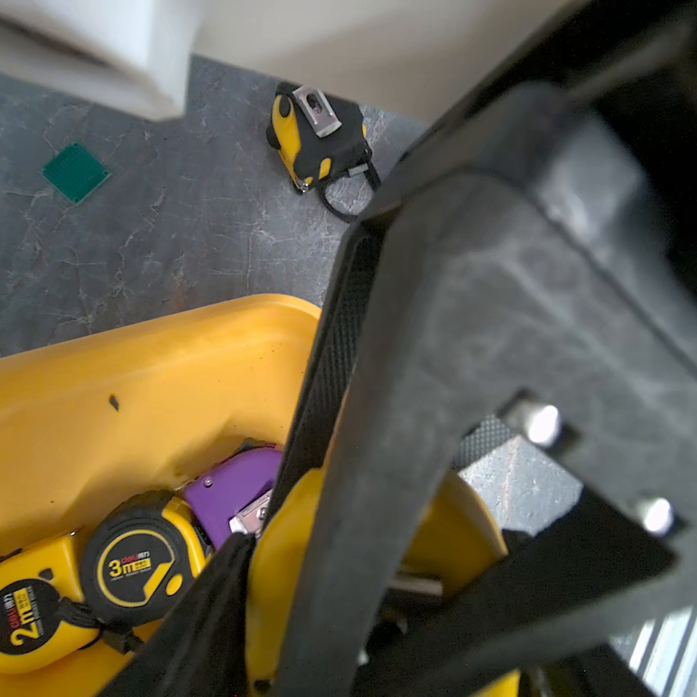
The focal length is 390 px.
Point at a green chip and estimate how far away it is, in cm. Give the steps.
Pixel: (76, 174)
Edges: (58, 190), (92, 154)
Size in pixels = sqrt((92 - 58)^2 + (190 - 154)^2) = 50 px
True size ≈ 3.0 cm
Distance from the camera = focal length * true size / size in pixels = 390 * 3.0 / 50 = 23.4 cm
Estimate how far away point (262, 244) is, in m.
0.275
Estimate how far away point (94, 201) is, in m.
0.254
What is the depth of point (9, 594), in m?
0.206
